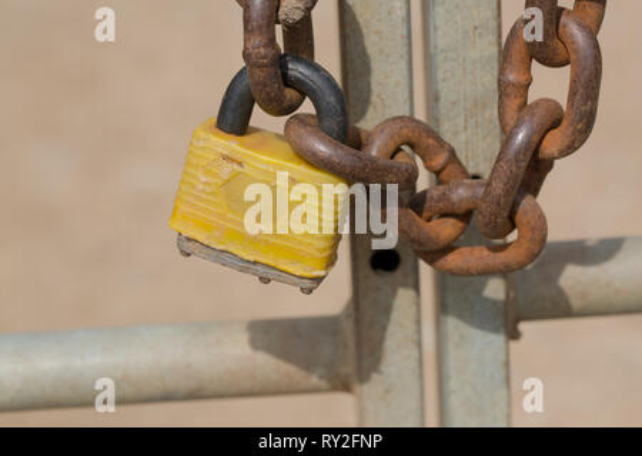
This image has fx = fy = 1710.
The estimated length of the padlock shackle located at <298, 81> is 35 mm.
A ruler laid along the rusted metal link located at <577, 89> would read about 41 mm.
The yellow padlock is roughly 48 mm across.
